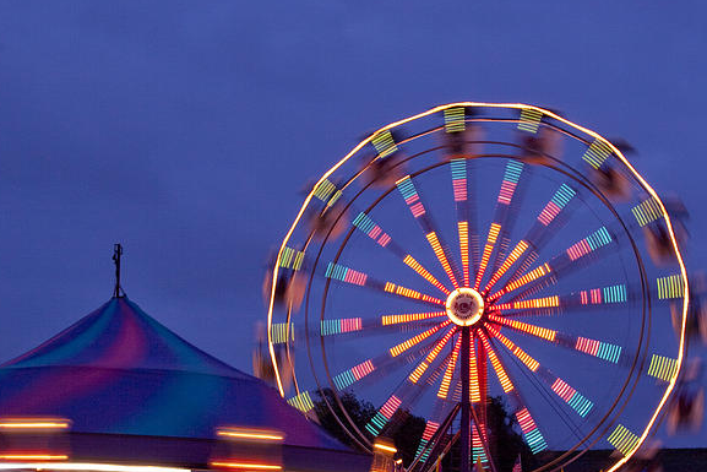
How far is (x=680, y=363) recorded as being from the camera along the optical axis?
2501 cm

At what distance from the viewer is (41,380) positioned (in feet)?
48.4

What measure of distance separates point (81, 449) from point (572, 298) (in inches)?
596

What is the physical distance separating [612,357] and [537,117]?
16.5ft

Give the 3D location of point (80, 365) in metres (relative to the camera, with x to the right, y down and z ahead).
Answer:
(-3.18, 1.51, 15.15)

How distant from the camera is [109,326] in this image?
16543 millimetres

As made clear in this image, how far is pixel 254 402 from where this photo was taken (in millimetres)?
15423

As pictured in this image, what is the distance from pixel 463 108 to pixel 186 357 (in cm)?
1265

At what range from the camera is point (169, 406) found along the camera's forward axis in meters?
14.5

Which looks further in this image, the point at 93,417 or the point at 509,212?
the point at 509,212

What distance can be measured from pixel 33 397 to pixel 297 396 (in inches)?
555

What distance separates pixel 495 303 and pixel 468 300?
0.58m

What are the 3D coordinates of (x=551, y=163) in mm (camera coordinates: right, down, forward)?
(4019, -1460, 26836)

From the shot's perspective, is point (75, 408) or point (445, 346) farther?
point (445, 346)

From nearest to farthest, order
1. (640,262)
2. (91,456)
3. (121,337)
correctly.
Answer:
(91,456)
(121,337)
(640,262)

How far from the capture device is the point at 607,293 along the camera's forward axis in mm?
26278

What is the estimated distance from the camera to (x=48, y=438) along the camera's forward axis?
1357 centimetres

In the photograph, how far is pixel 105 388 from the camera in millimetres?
14664

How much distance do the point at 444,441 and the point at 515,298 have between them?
14.0 ft

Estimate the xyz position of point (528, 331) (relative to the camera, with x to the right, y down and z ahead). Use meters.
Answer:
(3.68, 2.01, 27.69)

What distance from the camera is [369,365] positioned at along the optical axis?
94.8 ft

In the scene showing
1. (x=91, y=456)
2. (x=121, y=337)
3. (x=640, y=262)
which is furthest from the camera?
(x=640, y=262)

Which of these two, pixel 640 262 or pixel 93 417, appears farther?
pixel 640 262
